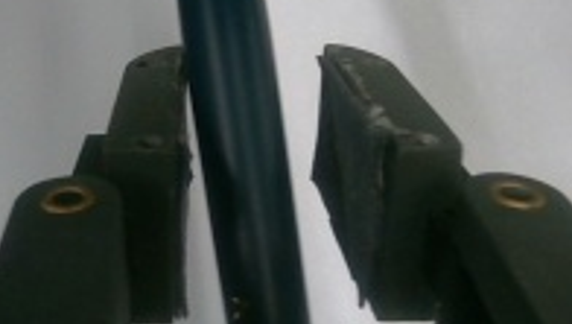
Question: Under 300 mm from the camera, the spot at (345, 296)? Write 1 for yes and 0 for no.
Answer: 1

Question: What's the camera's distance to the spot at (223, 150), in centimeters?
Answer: It's 7.6 cm away.

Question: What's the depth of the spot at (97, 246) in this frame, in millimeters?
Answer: 65 mm.

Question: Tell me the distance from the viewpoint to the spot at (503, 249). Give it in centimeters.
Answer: It's 6.9 cm away.

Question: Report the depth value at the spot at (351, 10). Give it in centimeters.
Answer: It's about 19.7 cm away.

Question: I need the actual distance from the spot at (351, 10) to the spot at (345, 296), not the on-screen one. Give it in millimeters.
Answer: Somewhere around 87 mm.

